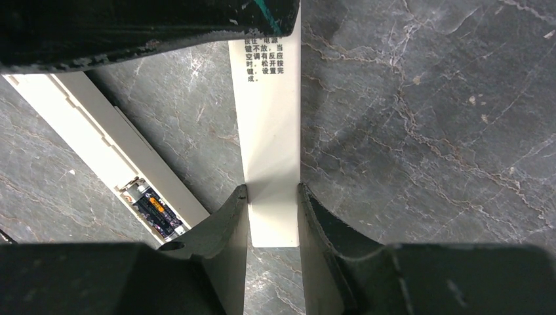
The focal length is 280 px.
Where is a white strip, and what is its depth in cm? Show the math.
Position in the image: (267, 88)
Edges: (238, 128), (299, 128)
Span in pixels = 299 - 238 = 61 px
Actual span ≈ 2.8 cm
Distance from the camera = focal length * actual span / span in pixels = 280 * 2.8 / 61 = 12.9 cm
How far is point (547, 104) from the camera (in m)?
0.12
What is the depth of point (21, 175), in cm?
21.8
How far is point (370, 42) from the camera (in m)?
0.13
